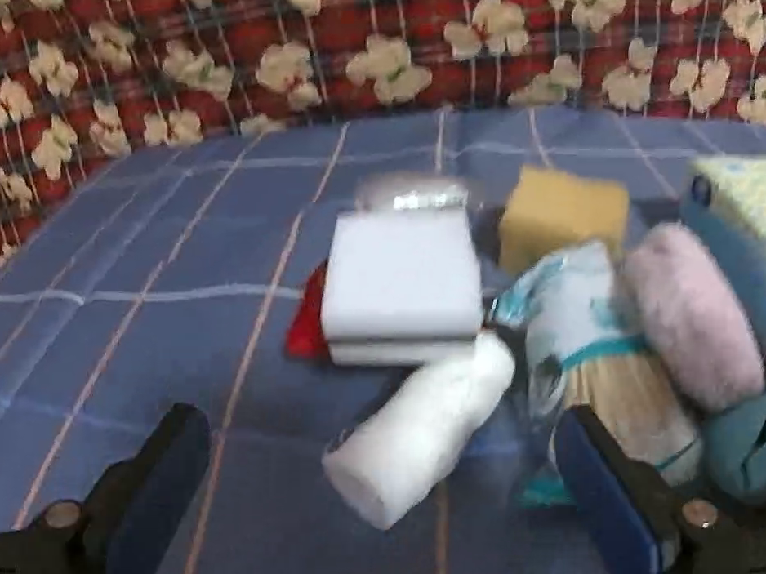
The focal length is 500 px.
From the camera's view, to reach the white gauze roll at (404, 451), which way must the yellow sponge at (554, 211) travel horizontally? Left.
When the white gauze roll is moved to the yellow sponge, is the motion up or down in the image? Up.
To get the white gauze roll over to the yellow sponge, would it have to move closer to the camera or farther from the camera? Farther.
Does the white gauze roll come in wider than 5.7 cm? Return a boolean. False
